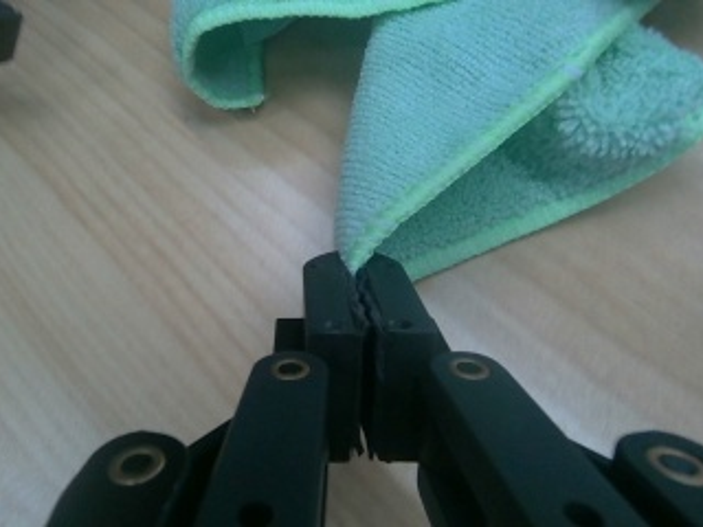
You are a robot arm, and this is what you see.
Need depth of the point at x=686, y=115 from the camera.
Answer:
about 107 millimeters
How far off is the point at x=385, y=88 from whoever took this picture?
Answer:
about 114 millimeters
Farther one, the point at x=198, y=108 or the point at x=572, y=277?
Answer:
the point at x=198, y=108
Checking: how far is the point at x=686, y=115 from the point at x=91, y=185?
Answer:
about 160 millimeters
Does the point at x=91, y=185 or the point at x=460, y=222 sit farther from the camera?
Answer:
the point at x=91, y=185
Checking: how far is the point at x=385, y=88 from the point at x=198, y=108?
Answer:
about 77 millimeters
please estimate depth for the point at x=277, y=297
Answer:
about 129 millimeters
